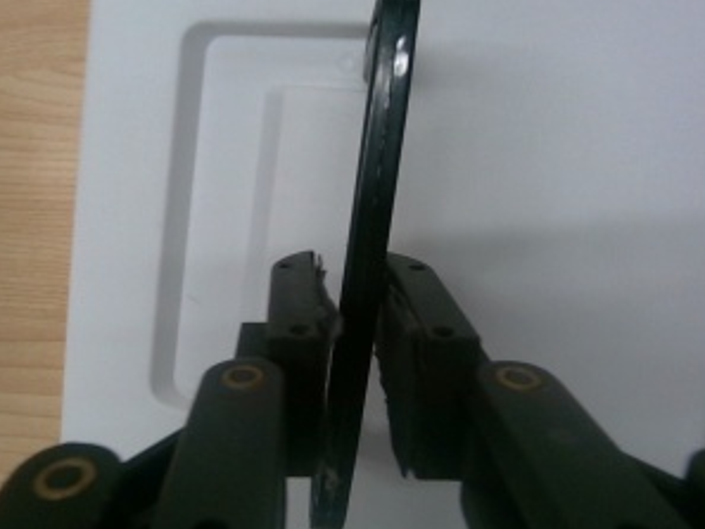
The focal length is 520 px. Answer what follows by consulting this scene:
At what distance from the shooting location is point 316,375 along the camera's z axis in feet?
0.250

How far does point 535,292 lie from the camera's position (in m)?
0.134

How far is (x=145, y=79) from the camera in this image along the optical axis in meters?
0.144

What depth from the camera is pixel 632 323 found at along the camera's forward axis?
13.2cm

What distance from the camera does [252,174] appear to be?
0.475 feet

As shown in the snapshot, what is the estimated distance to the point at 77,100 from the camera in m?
0.179

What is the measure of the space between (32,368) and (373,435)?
0.144m

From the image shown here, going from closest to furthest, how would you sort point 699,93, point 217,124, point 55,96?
point 699,93 < point 217,124 < point 55,96

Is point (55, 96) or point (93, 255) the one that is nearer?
point (93, 255)

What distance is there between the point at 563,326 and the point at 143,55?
5.36 inches

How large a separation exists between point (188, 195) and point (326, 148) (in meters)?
0.044

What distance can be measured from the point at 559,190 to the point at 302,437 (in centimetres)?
8.9

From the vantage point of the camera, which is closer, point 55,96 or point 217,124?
point 217,124

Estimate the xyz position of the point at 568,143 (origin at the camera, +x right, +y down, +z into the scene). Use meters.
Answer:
(0.051, -0.029, 0.128)

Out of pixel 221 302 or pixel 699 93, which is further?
pixel 221 302

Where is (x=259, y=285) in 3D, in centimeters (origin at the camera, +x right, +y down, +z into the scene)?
(-2.7, 0.6, 14.6)

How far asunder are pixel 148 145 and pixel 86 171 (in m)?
0.023

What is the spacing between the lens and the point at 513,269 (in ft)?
0.440

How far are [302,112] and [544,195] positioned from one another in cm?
6.6

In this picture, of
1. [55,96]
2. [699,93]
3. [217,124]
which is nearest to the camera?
[699,93]

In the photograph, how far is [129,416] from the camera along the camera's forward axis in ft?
0.501

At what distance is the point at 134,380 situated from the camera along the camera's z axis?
0.151m

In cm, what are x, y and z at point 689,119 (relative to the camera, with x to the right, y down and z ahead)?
(7.5, -3.3, 12.3)
